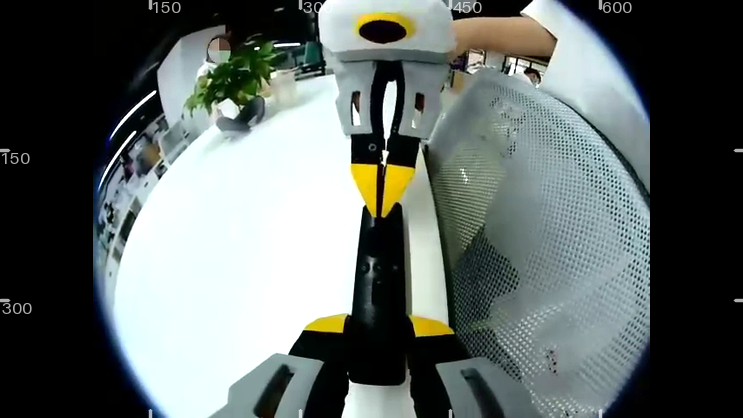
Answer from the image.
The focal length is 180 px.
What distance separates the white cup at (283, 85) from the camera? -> roughly 39.3 centimeters
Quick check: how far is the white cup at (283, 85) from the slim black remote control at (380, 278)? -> roughly 62.4 centimeters
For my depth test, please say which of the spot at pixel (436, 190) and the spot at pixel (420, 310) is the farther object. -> the spot at pixel (436, 190)
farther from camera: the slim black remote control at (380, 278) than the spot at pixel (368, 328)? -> yep
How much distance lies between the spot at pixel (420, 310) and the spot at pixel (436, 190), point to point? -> roughly 14.9 centimeters
